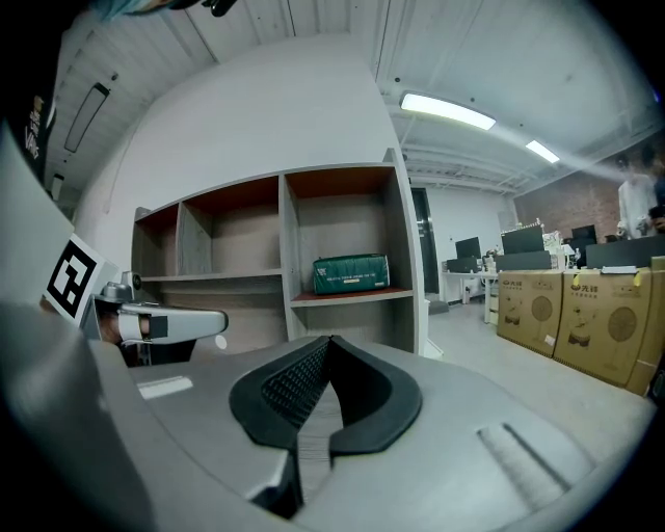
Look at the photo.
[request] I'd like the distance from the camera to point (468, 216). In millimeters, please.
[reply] Looks like 2952 mm.
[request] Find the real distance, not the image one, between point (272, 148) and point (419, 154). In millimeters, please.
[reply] approx 2924 mm
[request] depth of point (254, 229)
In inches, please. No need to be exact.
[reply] 17 in or so.
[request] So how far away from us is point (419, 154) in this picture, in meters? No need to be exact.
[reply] Approximately 2.25 m.
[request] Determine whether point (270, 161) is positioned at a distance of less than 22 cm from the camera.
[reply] no
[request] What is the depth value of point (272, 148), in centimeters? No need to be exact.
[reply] Around 43 cm.
